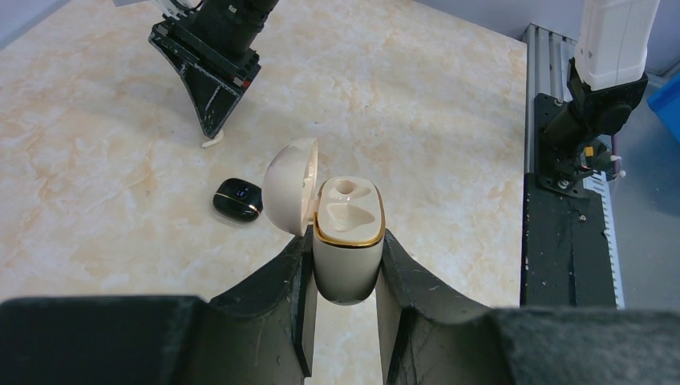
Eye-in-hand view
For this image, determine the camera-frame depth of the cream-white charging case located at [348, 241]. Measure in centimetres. Estimated at 10.1cm.
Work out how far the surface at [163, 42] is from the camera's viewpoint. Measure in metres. Close to 0.331m.
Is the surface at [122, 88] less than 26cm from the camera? No.
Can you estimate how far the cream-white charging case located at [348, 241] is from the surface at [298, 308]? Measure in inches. The distance is about 1.0in.
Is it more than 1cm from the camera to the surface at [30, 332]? Yes.
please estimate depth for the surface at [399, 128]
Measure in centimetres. Roughly 49.7cm.
